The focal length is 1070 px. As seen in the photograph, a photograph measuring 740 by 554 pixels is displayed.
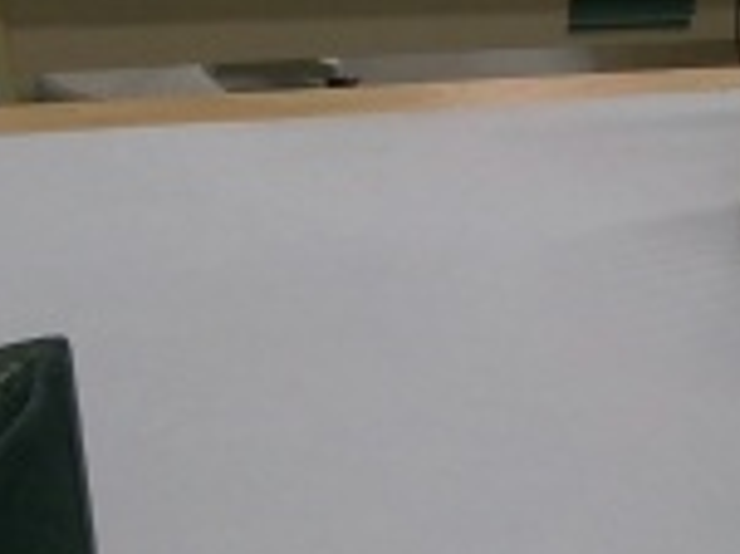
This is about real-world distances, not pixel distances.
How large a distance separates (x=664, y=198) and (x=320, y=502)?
19.5cm

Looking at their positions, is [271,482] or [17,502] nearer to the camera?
[17,502]

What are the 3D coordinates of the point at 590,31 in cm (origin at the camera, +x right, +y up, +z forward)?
(33.8, 37.2, 160.1)

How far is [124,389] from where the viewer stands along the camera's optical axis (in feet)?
0.849

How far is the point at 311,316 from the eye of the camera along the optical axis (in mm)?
290

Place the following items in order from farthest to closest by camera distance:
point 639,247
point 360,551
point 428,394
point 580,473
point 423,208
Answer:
point 423,208 > point 639,247 > point 428,394 > point 580,473 > point 360,551

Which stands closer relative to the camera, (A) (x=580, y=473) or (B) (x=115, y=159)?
(A) (x=580, y=473)

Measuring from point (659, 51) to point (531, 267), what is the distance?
142.9 centimetres

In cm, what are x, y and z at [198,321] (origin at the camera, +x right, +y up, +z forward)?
(-4.4, -1.2, 28.8)

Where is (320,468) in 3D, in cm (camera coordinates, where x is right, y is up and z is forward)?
(-1.0, -4.1, 23.2)

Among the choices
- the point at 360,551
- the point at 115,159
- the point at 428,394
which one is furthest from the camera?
the point at 115,159

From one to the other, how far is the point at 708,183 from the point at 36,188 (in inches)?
9.08

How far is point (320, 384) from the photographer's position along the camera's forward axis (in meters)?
0.261

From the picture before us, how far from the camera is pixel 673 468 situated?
0.230 metres

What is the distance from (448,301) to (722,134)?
184 mm

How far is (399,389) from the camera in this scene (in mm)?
258

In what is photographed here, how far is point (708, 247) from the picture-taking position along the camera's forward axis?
0.329 metres

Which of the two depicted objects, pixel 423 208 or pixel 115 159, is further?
pixel 115 159

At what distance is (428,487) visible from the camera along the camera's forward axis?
8.88 inches

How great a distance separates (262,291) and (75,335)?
0.051 meters

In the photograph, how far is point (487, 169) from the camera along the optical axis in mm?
384

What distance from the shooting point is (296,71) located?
1507 mm

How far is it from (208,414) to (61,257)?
0.094 meters
